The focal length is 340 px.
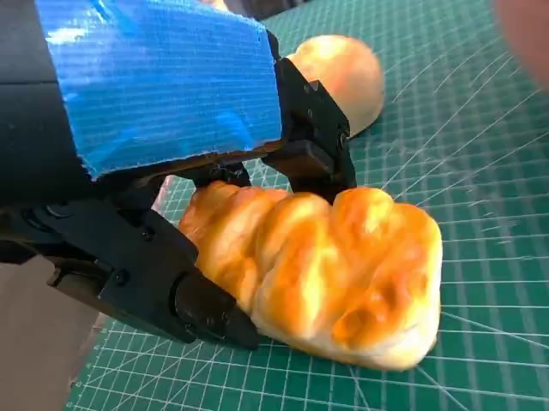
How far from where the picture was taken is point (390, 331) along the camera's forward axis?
0.309 feet

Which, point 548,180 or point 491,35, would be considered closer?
point 548,180

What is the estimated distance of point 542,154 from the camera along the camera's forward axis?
5.81 inches

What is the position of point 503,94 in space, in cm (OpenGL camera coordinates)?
(12.2, 6.0, -17.7)

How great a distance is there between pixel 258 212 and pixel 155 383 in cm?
10.5

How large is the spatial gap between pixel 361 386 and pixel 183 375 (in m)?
0.08

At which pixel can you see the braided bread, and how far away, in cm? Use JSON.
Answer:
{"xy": [326, 274], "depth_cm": 11.0}

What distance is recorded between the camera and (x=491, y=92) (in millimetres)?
182

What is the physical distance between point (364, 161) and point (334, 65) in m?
0.06

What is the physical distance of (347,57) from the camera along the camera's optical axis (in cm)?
18.9

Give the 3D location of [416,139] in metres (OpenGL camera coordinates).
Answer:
(0.079, 0.037, -0.184)

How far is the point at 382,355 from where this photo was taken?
100 millimetres

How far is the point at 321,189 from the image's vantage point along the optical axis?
129mm

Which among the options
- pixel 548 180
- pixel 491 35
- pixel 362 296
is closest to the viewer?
pixel 362 296

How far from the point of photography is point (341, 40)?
196mm

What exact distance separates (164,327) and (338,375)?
77 millimetres

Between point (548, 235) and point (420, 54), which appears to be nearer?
point (548, 235)

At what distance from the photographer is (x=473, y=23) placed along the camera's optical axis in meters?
0.23
